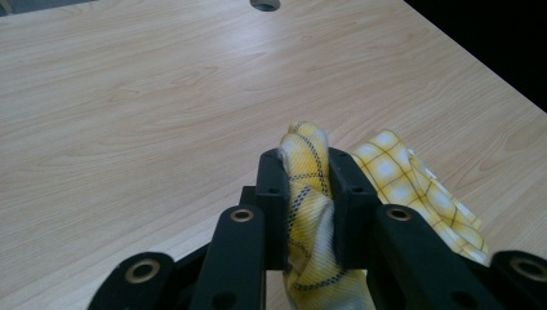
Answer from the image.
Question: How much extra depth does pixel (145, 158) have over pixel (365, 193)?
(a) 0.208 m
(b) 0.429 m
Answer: a

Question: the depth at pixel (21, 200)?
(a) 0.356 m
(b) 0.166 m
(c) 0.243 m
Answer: c

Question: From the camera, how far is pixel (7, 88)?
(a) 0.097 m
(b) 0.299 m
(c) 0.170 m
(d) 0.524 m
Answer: b

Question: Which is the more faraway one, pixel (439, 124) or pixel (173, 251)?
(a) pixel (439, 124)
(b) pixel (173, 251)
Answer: a

